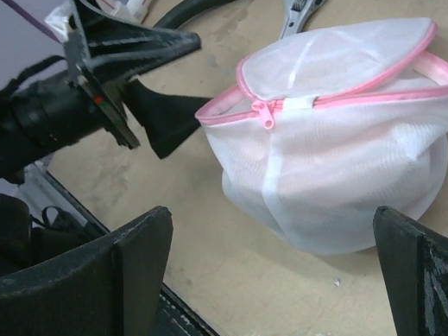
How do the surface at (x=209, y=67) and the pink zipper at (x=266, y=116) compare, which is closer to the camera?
the pink zipper at (x=266, y=116)
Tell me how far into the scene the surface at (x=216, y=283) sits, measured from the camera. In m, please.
That's 0.366 m.
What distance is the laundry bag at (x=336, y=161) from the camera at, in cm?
About 22.2 cm.
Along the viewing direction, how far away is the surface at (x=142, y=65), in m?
The depth is 0.282 m.
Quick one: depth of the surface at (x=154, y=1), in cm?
Roughly 66.1 cm.
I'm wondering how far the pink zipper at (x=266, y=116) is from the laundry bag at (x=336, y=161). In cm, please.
About 5.6 cm apart.
